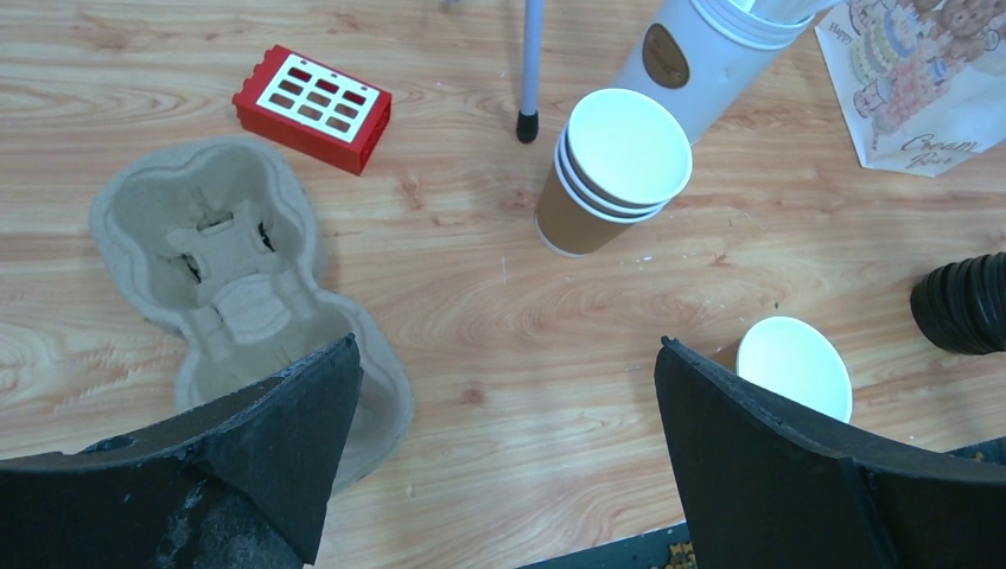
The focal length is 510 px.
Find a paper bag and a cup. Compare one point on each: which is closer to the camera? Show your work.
Paper bag: pixel (912, 50), depth ≈ 52.2 cm
Cup: pixel (619, 172), depth ≈ 32.7 cm
Comparison: 32.7 < 52.2
Closer: cup
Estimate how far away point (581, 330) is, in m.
0.411
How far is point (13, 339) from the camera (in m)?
0.309
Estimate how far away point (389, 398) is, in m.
0.274
